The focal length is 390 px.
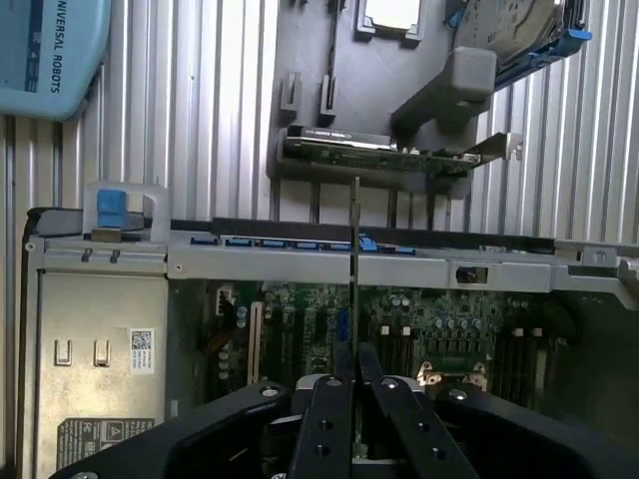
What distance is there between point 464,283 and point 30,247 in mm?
238

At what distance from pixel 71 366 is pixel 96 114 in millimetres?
249

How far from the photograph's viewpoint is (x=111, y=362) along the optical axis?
0.213 meters

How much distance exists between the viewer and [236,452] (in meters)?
0.094

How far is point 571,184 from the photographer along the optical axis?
0.422 meters

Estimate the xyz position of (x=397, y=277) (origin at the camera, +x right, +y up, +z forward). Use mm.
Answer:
(45, -19, 225)

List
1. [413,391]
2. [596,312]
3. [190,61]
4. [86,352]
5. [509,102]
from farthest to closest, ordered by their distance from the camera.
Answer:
[509,102], [190,61], [596,312], [86,352], [413,391]

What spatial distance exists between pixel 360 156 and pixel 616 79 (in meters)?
0.325

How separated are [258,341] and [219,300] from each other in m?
0.052

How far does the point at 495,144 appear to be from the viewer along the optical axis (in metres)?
0.290

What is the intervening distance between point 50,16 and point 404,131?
0.319 m

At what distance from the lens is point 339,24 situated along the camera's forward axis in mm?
374

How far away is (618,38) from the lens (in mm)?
423

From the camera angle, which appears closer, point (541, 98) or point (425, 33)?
point (425, 33)

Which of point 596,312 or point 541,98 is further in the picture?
point 541,98

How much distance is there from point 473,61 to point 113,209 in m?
0.236

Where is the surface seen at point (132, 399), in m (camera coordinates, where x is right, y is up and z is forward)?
(-0.103, -0.086, 0.216)

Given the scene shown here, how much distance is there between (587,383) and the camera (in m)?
0.345

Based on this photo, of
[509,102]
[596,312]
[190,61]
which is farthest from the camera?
[509,102]

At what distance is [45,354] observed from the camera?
0.208 metres

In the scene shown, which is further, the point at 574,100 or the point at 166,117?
the point at 574,100

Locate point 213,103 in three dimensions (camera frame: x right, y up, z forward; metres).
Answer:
(-0.100, 0.134, 0.371)

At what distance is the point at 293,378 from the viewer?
0.376 m
